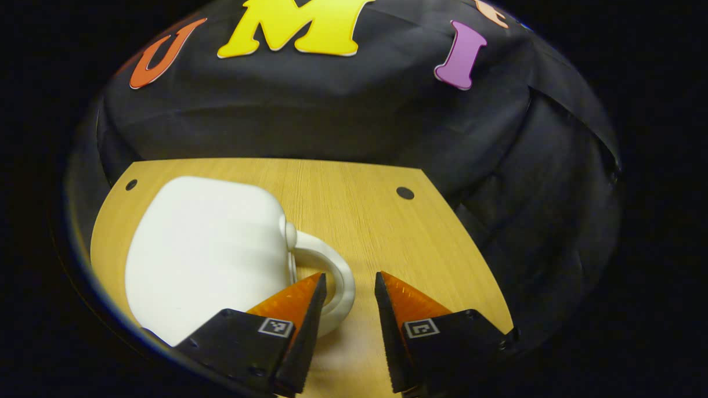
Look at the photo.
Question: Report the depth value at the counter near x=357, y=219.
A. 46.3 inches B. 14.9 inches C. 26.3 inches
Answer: B

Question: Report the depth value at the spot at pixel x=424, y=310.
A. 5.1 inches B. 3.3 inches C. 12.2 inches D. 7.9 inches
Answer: B

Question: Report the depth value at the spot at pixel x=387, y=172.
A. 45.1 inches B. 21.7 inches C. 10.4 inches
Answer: B

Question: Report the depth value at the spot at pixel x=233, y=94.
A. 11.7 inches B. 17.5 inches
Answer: A

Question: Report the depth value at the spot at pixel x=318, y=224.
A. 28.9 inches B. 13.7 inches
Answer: B

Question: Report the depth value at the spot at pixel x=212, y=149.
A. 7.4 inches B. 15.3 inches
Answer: B

